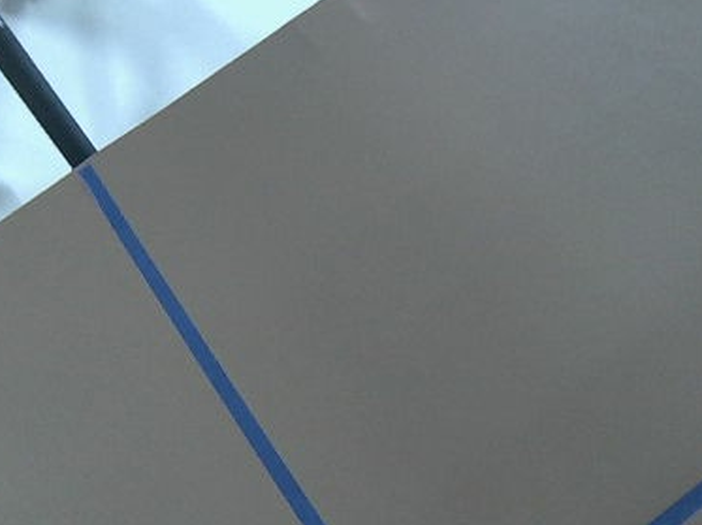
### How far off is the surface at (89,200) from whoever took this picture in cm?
58.2 centimetres

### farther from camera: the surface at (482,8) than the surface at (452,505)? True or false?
true

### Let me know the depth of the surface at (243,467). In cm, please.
48.0 centimetres

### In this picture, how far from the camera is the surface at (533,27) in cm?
56.7 centimetres

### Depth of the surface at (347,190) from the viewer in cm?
54.3 centimetres

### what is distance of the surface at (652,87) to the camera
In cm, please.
53.0 centimetres

